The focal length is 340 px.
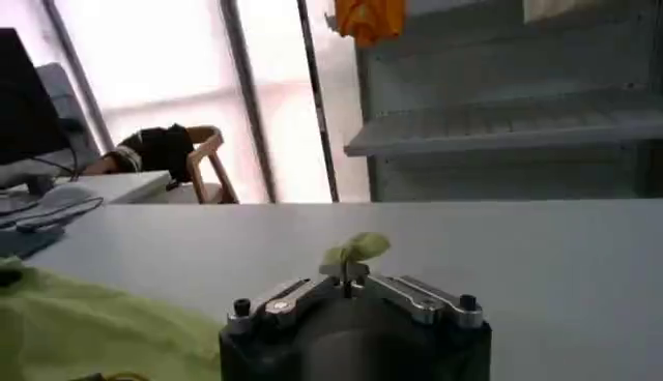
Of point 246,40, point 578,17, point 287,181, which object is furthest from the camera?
point 287,181

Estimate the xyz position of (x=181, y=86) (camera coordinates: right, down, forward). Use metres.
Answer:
(-0.879, -0.632, 1.952)

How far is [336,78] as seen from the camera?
1554mm

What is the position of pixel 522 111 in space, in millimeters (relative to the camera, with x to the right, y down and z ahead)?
(581, -266, 1058)

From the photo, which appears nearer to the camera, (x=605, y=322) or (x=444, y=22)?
(x=605, y=322)

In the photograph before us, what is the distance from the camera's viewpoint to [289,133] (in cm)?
180.4

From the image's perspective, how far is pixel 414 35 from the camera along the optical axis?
1.20 m

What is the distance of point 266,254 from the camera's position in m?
0.42

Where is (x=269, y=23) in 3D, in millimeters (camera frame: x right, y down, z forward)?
(-307, -813, 1598)

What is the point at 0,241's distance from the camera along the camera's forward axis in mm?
584

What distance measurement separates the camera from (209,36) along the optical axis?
5.768 feet

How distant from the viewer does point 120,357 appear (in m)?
0.27

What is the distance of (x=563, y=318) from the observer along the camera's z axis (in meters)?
0.26

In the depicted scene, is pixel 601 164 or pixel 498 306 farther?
pixel 601 164

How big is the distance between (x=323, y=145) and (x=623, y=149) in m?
0.99

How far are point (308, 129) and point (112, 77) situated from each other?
1.36 m

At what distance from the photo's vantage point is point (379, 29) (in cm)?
88.3

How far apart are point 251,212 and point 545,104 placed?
1014 mm

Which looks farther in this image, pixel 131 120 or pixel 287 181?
pixel 131 120

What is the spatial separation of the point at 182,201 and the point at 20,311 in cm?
143.9

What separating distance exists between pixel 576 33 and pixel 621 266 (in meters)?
1.07

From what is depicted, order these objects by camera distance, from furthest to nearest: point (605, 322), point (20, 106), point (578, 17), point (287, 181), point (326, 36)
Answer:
point (287, 181) → point (326, 36) → point (578, 17) → point (20, 106) → point (605, 322)

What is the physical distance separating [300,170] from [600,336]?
1.70 metres
